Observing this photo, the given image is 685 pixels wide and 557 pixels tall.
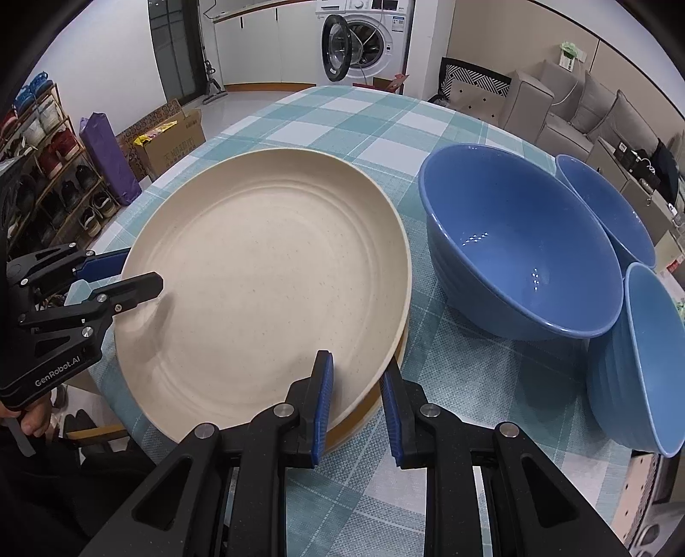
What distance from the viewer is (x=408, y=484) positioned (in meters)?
0.13

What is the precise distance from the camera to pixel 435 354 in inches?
6.90

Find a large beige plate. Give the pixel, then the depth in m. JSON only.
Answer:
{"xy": [266, 274], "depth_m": 0.157}

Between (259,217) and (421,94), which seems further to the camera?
(421,94)

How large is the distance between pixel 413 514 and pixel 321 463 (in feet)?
0.23

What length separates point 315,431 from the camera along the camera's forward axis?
0.07m

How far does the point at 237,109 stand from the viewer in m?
1.47

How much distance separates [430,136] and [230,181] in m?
0.32

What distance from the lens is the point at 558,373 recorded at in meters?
0.17

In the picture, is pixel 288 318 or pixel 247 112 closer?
pixel 288 318

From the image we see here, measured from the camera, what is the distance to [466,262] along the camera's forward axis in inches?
4.25

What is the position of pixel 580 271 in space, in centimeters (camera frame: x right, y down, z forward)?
(18.2, -2.0, 15.2)

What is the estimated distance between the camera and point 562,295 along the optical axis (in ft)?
0.52

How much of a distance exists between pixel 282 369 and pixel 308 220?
3.74 inches

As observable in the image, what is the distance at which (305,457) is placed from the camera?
0.208ft

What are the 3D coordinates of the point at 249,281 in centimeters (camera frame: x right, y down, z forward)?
(-6.6, -0.9, 15.5)

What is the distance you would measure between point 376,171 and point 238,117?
5.781 feet

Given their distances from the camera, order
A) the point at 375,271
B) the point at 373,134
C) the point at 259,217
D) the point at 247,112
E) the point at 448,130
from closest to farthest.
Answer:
the point at 375,271
the point at 259,217
the point at 373,134
the point at 448,130
the point at 247,112
